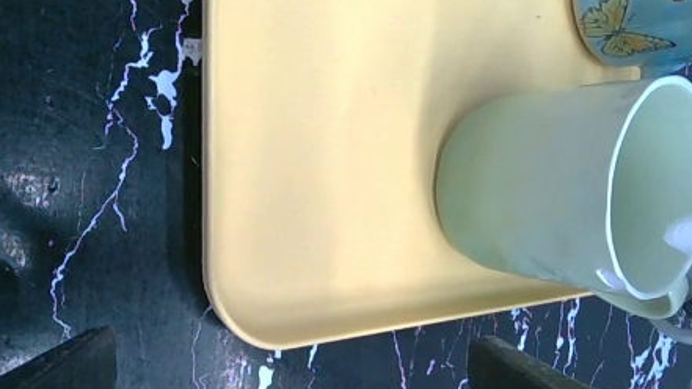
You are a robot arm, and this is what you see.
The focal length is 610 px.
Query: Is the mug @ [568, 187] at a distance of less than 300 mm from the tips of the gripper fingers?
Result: Yes
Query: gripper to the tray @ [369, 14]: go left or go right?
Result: Right
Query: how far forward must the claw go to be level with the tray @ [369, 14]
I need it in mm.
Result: 163 mm
